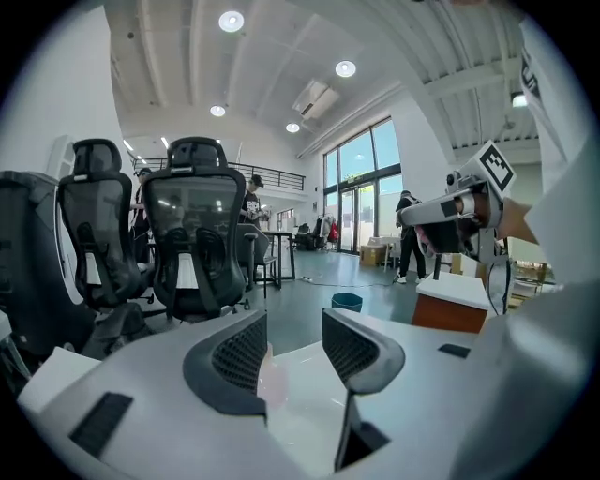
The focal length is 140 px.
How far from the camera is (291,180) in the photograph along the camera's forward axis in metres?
5.579

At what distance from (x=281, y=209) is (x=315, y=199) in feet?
5.057

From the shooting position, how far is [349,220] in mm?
4588

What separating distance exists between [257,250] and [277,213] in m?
5.009

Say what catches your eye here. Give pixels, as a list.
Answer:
- bottle (268, 360)

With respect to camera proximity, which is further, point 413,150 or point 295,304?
point 413,150

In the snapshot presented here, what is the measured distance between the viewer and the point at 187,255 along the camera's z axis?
0.506 meters

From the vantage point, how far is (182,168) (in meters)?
0.419

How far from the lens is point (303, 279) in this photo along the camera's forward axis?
6.899 ft

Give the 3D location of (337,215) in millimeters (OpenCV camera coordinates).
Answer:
(1392, -932, 4993)

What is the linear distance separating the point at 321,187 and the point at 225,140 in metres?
4.104

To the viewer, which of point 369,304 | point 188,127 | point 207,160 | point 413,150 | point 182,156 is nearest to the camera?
point 182,156

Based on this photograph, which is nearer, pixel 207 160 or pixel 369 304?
pixel 207 160

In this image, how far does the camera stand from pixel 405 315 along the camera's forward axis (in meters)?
1.033

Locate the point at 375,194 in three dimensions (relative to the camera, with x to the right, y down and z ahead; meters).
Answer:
(2.197, -1.326, 3.655)

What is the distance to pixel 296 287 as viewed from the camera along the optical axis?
1.804 meters

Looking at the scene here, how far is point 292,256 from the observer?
200.7 centimetres

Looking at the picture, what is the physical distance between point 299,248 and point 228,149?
4.649 meters
